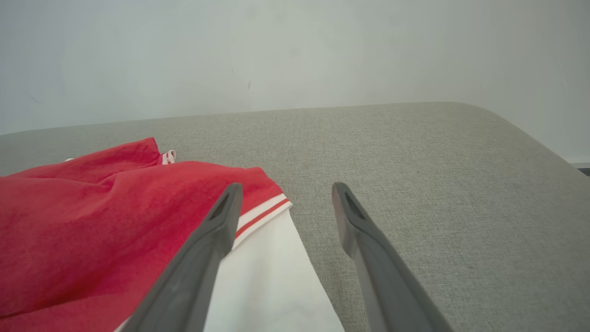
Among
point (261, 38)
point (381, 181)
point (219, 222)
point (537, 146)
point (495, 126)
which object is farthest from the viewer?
point (261, 38)

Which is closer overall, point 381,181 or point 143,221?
point 143,221

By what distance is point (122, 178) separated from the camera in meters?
0.16

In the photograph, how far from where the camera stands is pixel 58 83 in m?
0.52

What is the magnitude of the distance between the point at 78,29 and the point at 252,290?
2.085ft

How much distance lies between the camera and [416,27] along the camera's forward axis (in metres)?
0.43

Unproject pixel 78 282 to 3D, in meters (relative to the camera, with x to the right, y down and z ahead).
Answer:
(-0.139, 0.075, 0.139)

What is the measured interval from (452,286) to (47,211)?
0.863ft

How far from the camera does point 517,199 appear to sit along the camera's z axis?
0.20 metres

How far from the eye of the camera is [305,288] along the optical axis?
0.15 m

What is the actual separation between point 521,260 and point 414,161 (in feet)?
0.40

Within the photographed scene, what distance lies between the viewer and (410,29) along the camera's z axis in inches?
17.24

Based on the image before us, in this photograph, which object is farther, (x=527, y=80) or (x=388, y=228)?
(x=527, y=80)

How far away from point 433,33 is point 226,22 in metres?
0.41

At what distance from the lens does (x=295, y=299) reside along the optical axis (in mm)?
147

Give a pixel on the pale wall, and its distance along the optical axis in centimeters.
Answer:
(276, 46), 46.5 centimeters

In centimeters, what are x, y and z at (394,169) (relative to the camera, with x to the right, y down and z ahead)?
(10.5, 0.4, 23.6)

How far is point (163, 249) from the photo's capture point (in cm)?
16.4
